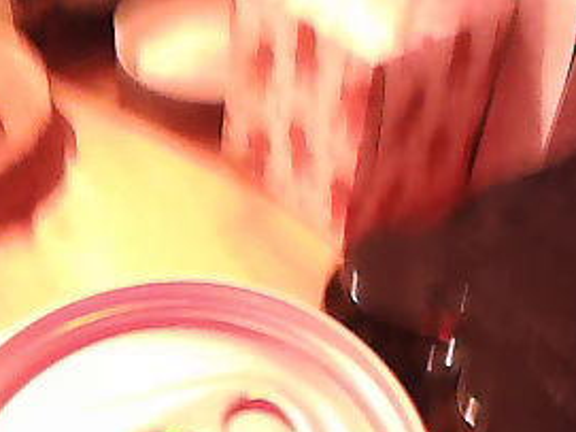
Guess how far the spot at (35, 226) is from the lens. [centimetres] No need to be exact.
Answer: Maybe 54 centimetres.
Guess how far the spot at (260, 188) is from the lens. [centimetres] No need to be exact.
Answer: Maybe 58 centimetres.
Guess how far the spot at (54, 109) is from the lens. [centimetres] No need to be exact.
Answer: Maybe 58 centimetres.
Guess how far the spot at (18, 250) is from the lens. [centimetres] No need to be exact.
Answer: Maybe 53 centimetres.
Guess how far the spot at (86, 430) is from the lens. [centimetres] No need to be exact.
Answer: Maybe 10 centimetres.
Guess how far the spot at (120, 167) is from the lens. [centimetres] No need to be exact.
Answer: Maybe 59 centimetres.
